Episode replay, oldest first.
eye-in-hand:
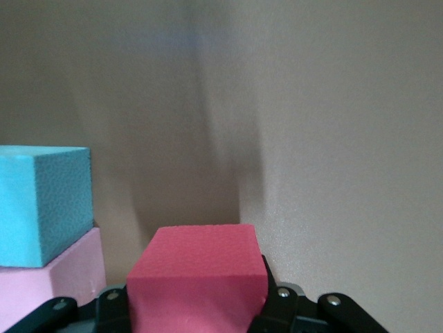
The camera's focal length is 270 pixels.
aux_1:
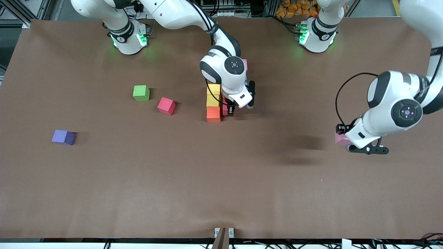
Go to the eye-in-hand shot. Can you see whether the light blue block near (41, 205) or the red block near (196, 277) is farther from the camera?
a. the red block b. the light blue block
b
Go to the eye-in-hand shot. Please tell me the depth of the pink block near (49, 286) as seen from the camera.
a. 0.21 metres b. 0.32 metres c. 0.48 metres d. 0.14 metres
d
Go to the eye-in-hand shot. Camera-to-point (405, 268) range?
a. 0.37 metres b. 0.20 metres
b
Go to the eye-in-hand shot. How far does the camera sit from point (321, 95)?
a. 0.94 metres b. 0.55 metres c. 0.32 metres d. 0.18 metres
d
